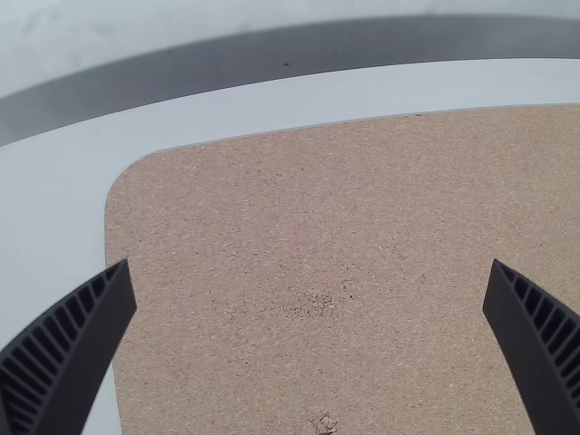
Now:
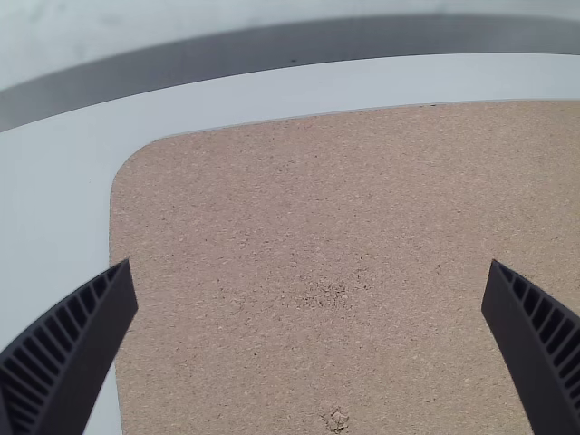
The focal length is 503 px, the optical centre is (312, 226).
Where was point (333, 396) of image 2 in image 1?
[321, 402]
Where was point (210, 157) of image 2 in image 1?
[200, 171]
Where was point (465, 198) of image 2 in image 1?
[449, 207]
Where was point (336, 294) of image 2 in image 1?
[323, 304]
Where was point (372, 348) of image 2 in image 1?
[359, 355]
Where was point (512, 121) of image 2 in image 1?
[497, 129]
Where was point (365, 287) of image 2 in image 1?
[351, 297]
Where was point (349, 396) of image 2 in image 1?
[337, 402]
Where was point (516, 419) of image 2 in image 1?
[500, 422]
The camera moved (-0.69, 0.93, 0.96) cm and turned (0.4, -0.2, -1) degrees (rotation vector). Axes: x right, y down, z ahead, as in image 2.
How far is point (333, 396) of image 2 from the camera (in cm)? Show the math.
In image 1: (321, 402)
Lens distortion: too large to triangulate
Depth by eye ~ 25.0 cm
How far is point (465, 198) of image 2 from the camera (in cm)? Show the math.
In image 1: (449, 207)
Lens distortion: too large to triangulate
Depth by eye ~ 29.7 cm
